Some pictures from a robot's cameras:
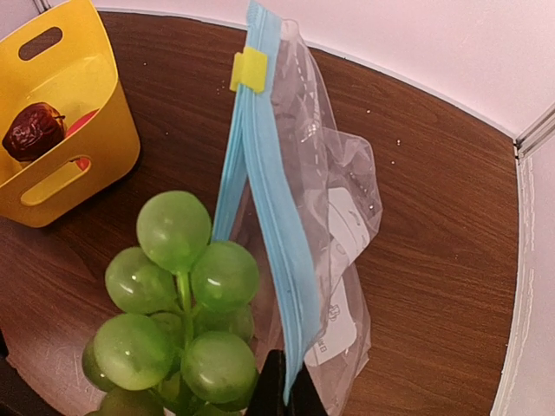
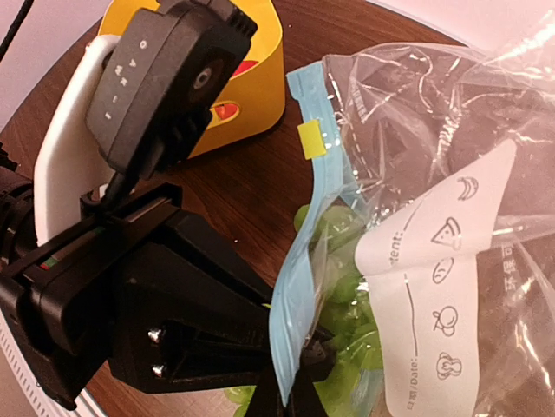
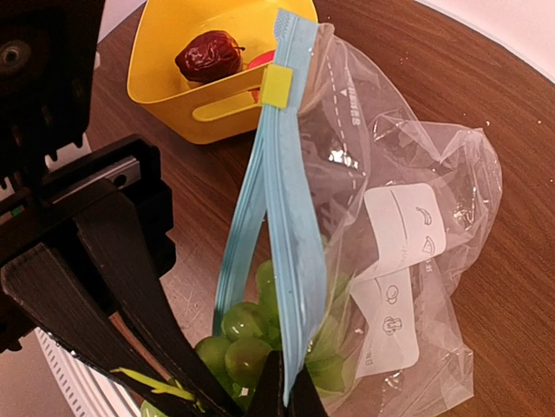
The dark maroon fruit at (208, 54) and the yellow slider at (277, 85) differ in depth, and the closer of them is the yellow slider.
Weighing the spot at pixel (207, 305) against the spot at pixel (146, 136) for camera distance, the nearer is the spot at pixel (207, 305).
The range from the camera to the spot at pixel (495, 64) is 0.306 m.
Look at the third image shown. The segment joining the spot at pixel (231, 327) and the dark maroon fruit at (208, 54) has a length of 0.336 m.
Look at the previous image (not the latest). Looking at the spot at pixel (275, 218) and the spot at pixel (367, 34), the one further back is the spot at pixel (367, 34).
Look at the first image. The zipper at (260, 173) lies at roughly 0.078 m from the camera.
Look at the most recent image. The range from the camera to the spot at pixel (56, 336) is 0.054 m.
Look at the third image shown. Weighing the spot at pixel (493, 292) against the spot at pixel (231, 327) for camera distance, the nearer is the spot at pixel (231, 327).
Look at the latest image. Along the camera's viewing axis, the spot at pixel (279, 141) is 0.086 m out.
